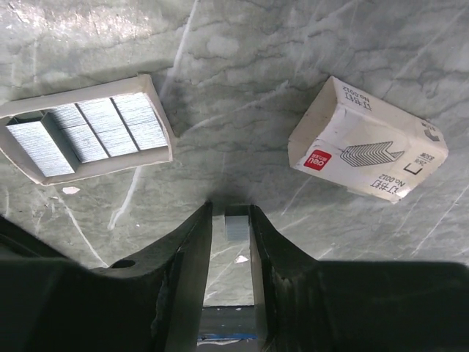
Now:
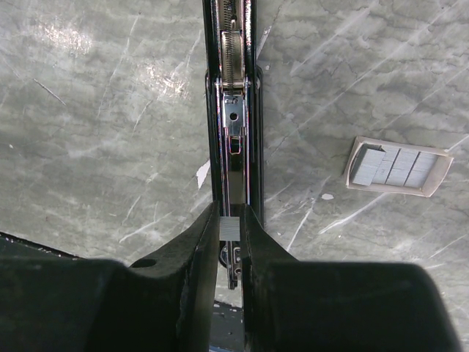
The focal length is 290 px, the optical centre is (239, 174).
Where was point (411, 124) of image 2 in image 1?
[70, 50]
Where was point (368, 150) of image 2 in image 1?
[10, 128]
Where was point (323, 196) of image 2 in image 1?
[66, 191]
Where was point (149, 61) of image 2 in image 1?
out of view
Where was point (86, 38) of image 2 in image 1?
out of view
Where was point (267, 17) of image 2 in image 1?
out of view
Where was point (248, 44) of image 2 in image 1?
out of view
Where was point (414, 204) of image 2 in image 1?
[198, 163]
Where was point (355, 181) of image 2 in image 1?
[47, 174]
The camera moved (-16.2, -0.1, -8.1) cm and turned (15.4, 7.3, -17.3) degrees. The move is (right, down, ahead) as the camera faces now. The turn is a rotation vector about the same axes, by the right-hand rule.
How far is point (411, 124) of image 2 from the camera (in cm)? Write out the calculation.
Match in image 1: (70, 50)
Lens distortion: small
Without the rotation = (70, 50) rotated by (-15.4, -7.3, 17.3) degrees = (70, 80)
Disparity in x = 70 - 411 = -341 px
Pixels from centre = 70 - 239 = -169 px
Depth = (focal length × move right - pixels from centre × move ahead) / disparity = (290 × (-16.2) - (-169) × (-8.1)) / (-341) = (-4698 - 1368.9) / (-341) = -6066.9 / (-341) = 17.8 cm
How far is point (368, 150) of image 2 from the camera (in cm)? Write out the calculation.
Match in image 1: (10, 128)
Lens distortion: small
Without the rotation = (10, 128) rotated by (-15.4, -7.3, 17.3) degrees = (-30, 128)
Disparity in x = -30 - 368 = -398 px
Pixels from centre = -30 - 239 = -269 px
Depth = (focal length × move right - pixels from centre × move ahead) / disparity = (290 × (-16.2) - (-269) × (-8.1)) / (-398) = (-4698 - 2178.9) / (-398) = -6876.9 / (-398) = 17.3 cm
